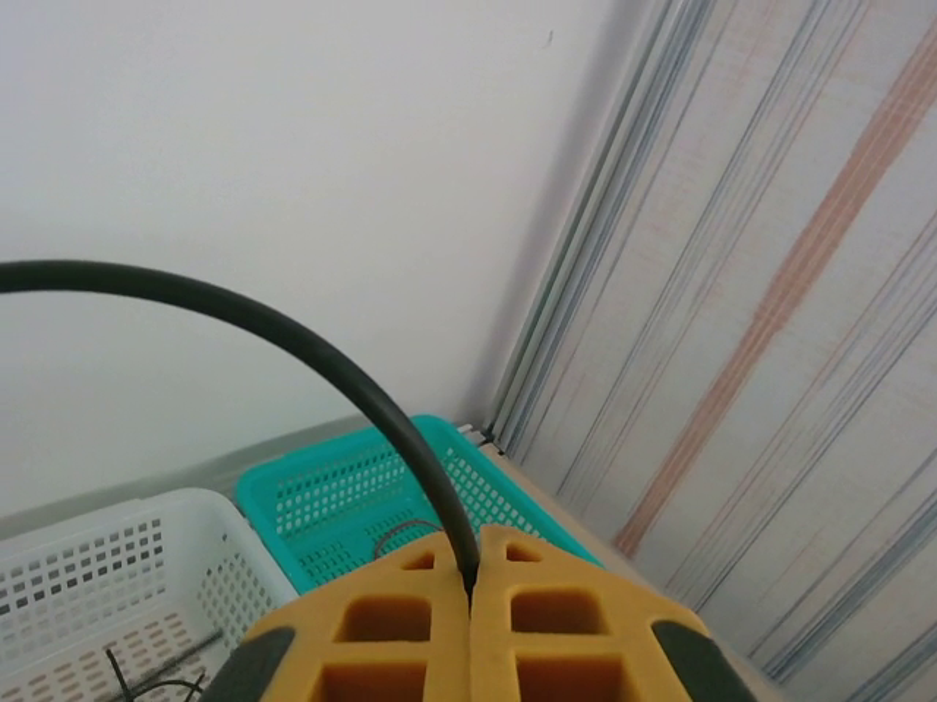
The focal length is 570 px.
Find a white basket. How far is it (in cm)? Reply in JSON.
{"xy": [138, 578], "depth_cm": 47.6}
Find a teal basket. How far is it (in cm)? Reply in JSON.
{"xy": [343, 497], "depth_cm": 62.5}
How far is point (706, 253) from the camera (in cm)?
66.1
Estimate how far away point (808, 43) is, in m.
0.560
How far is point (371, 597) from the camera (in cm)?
7.1
